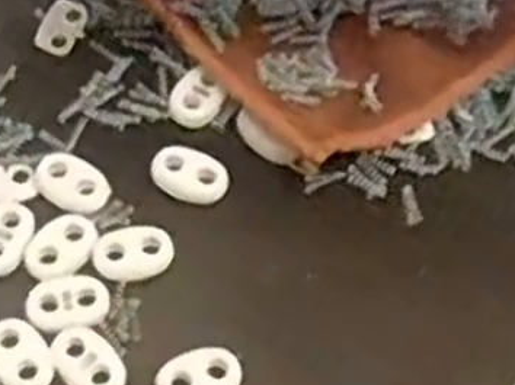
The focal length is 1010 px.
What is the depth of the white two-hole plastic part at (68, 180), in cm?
29.4
